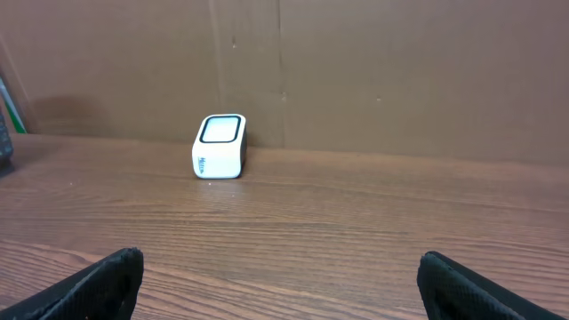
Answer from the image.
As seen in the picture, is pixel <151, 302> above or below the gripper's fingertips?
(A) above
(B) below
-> B
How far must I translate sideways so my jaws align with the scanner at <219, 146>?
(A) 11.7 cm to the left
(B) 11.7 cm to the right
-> A
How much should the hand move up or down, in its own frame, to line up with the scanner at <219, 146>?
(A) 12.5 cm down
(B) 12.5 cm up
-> A
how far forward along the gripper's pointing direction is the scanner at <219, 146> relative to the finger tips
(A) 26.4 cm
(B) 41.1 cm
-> B
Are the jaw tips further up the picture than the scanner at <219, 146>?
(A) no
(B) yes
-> A
